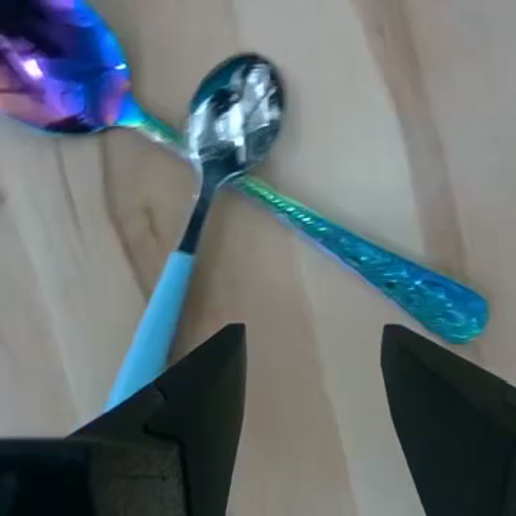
Along the gripper's axis, how far is the silver spoon seen at (238, 99) ahead of the jaws? I need it in cm. About 6.2 cm
To aim straight at the pale blue handle seen at (144, 366), how far up or down in the tool frame should the gripper travel? I need it in cm. Down: 2.8 cm
How far is the pale blue handle seen at (144, 366) in front of your fingers, counting only the gripper's forward direction? I need it in cm. About 3.4 cm
Up or down, and how much, to bring the fingers in line with the silver spoon seen at (238, 99) in the wrist camera picture? I need it in cm. Up: 5.4 cm
